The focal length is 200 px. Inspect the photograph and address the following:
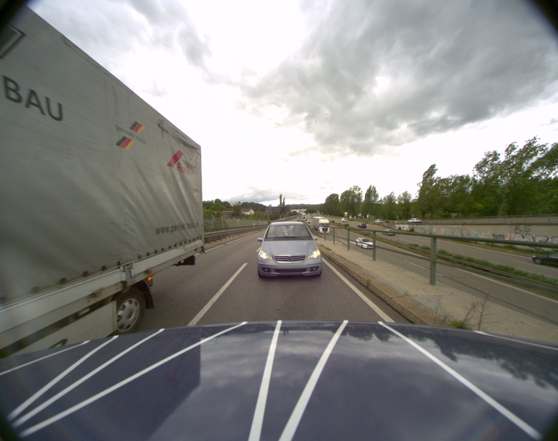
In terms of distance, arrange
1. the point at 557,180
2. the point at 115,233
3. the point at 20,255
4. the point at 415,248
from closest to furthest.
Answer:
the point at 20,255 < the point at 115,233 < the point at 415,248 < the point at 557,180

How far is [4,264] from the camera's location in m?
1.33

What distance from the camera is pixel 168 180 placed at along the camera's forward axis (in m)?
3.28

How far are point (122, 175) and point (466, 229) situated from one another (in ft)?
167

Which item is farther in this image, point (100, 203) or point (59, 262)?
point (100, 203)

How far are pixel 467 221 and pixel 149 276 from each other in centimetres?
6012

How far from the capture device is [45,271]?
5.13ft

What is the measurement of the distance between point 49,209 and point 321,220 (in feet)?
178

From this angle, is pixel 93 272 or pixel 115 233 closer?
pixel 93 272

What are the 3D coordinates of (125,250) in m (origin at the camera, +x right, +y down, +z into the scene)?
(-1.86, 0.34, 2.36)

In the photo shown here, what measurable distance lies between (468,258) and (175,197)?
28380 mm

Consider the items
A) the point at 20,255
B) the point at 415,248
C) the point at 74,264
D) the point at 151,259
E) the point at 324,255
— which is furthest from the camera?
the point at 415,248

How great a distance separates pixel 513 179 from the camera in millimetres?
39135

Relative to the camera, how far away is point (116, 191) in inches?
88.2

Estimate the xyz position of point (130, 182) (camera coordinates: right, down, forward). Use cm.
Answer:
(-188, -50, 247)

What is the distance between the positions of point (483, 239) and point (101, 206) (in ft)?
160

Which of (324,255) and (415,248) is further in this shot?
(415,248)

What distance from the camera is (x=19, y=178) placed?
1393 millimetres

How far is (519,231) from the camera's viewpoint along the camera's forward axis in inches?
1120

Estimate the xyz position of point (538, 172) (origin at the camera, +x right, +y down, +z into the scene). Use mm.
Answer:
(50113, -9637, 37977)

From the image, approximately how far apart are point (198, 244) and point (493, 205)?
71852mm

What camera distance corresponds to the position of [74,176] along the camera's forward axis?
1.78 meters

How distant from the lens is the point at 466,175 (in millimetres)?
50537
